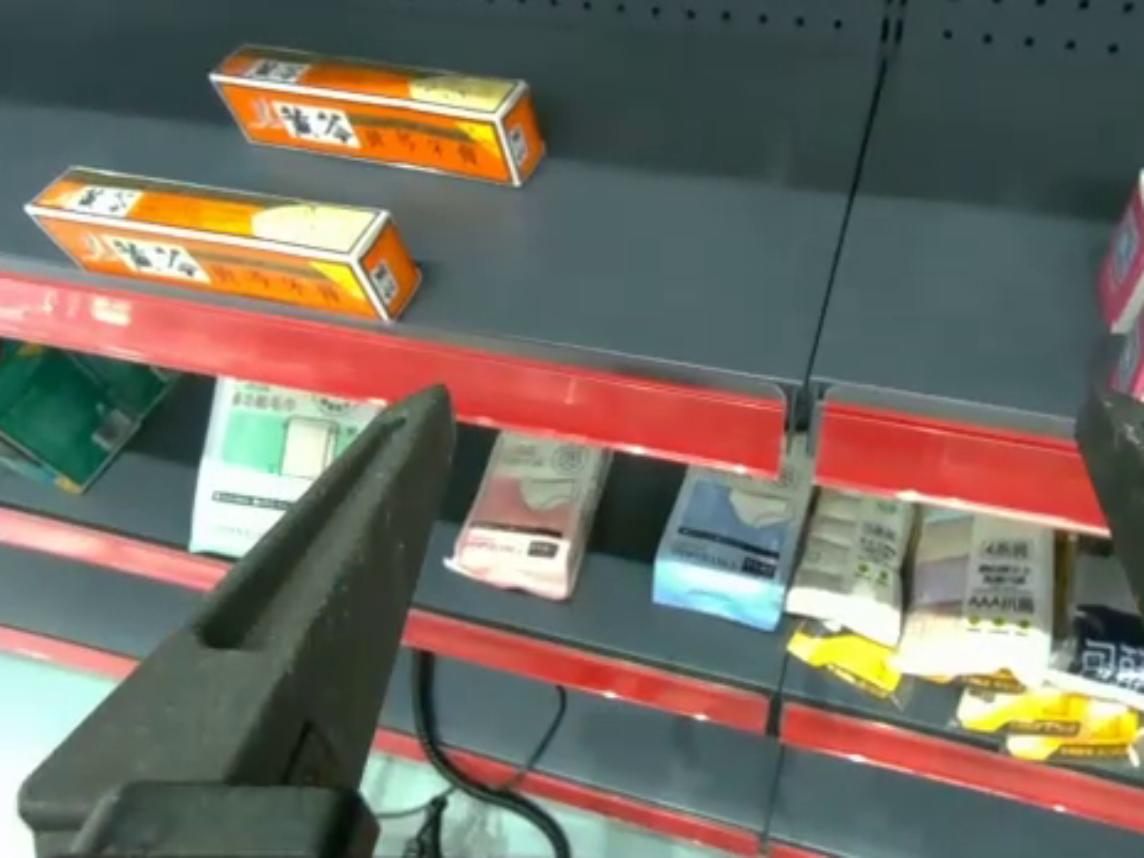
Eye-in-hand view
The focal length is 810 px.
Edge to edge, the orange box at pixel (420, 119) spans 0.054 m.
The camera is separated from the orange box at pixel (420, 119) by 0.441 m.
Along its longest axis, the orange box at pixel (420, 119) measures 0.197 m.
